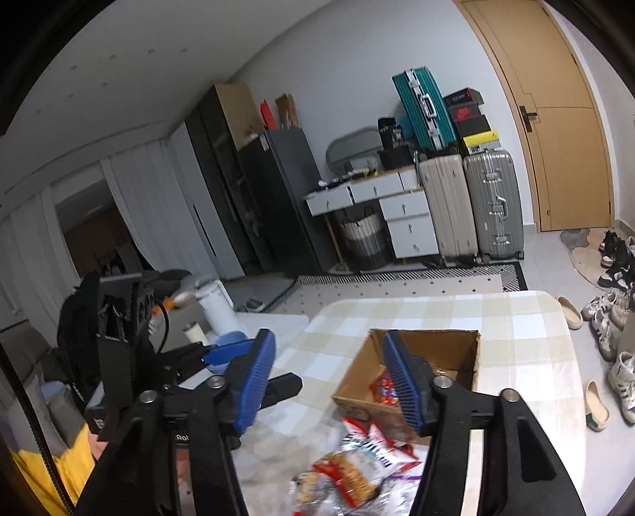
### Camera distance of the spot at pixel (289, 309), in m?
Seen from the camera, the spot at pixel (289, 309) lies at a depth of 2.175 meters.

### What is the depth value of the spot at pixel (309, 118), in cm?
The distance between the lens and the spot at pixel (309, 118) is 237.7 centimeters.

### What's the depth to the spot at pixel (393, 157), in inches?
Looking through the camera, the spot at pixel (393, 157) is about 67.7 inches away.

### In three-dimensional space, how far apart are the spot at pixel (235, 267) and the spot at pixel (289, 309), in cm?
distance from the spot at pixel (235, 267) to the spot at pixel (289, 309) is roughly 178.6 centimeters

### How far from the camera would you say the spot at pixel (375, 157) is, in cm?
The spot at pixel (375, 157) appears at a camera distance of 204.9 centimeters.

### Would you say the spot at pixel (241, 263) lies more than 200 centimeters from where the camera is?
Yes.

